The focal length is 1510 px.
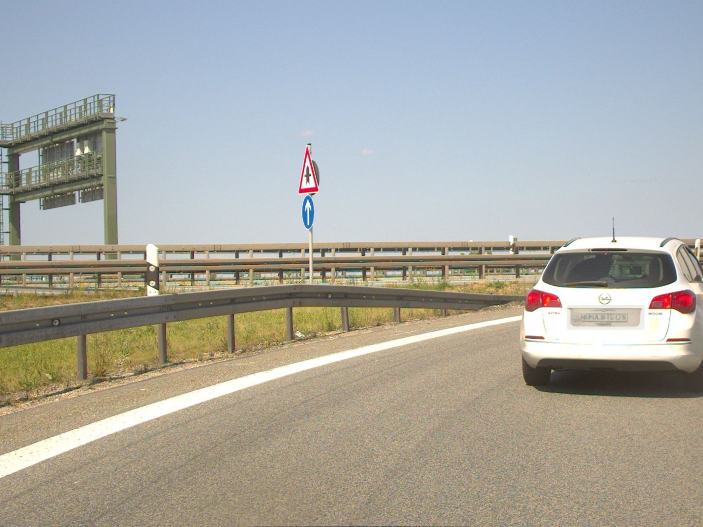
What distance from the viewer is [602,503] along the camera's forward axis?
27.8 ft

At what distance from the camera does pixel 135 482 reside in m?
8.69

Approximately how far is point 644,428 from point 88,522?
22.0ft

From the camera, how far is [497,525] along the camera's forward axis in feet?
25.5

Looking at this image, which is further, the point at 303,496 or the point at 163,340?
the point at 163,340

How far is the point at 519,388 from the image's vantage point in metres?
14.1

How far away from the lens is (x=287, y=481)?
897 centimetres

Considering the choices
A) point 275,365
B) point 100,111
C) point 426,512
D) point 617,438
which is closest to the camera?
point 426,512

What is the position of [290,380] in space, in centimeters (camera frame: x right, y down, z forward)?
(-58, 111, 1431)

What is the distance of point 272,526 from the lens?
7650 millimetres

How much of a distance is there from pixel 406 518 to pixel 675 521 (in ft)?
4.86

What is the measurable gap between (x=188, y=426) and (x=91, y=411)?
1.01 m

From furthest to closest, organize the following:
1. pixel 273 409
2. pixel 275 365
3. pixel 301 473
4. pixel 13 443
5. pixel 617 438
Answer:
pixel 275 365, pixel 273 409, pixel 617 438, pixel 13 443, pixel 301 473

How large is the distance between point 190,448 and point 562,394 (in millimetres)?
4736

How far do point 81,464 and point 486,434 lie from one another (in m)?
3.23

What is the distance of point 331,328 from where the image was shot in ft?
71.5

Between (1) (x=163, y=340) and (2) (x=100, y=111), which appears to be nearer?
(1) (x=163, y=340)

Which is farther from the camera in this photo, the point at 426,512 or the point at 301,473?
the point at 301,473

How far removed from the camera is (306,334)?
20090 mm

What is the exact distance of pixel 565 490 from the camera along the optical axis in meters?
8.83

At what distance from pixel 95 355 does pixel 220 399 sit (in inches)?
194

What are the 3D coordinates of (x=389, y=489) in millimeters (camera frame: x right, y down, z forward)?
(223, 1298, 8709)

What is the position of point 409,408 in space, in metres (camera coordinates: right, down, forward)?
(0.48, 1.19, 12.45)
